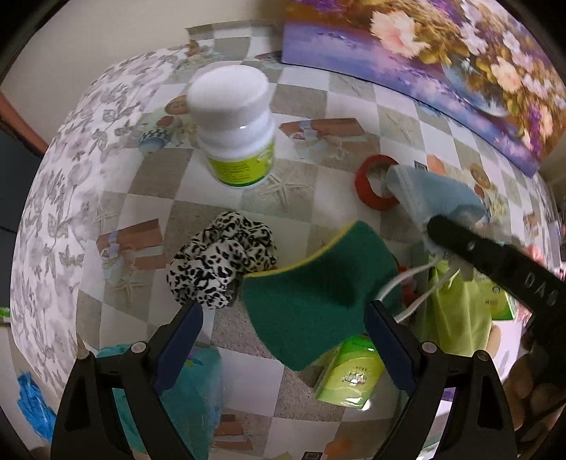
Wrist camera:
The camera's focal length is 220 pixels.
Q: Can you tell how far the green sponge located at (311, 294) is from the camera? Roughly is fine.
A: Roughly 122 mm
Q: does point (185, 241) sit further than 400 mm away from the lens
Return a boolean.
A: False
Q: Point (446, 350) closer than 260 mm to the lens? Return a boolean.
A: True
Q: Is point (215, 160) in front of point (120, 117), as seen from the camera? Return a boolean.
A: True
